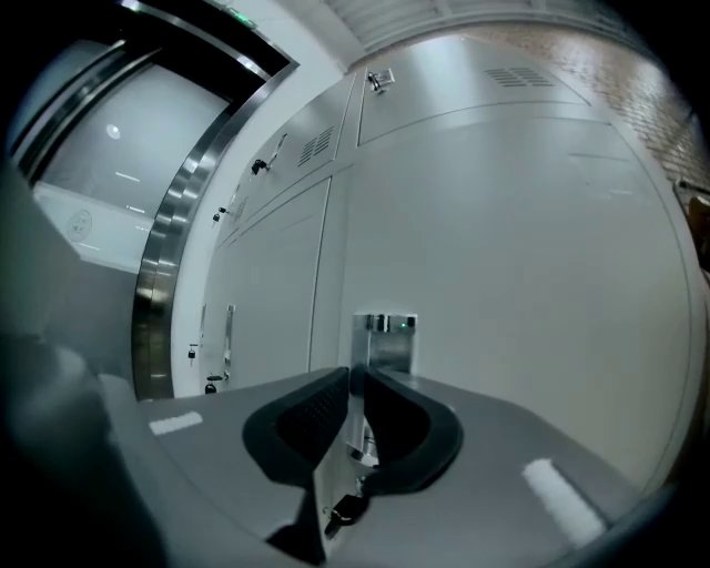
Prompt: So which is further, the spot at (442, 183) or the spot at (284, 166)?
1) the spot at (284, 166)
2) the spot at (442, 183)
Response: 1

Prompt: Which one is closer to the lens, the spot at (369, 285) or the spot at (242, 322), in this image?
1) the spot at (369, 285)
2) the spot at (242, 322)
Response: 1

Prompt: Please report the distance between the lens and the spot at (487, 331).
1) 3.3 cm
2) 14.0 cm
3) 29.0 cm
4) 6.8 cm
Response: 4

Prompt: How far is the spot at (442, 183) located from the spot at (242, 322)?
1) 16.3 cm
2) 28.4 cm
Response: 2

Prompt: Please report the distance between the lens and the spot at (444, 208).
1) 18.9 cm
2) 9.1 cm
Response: 2

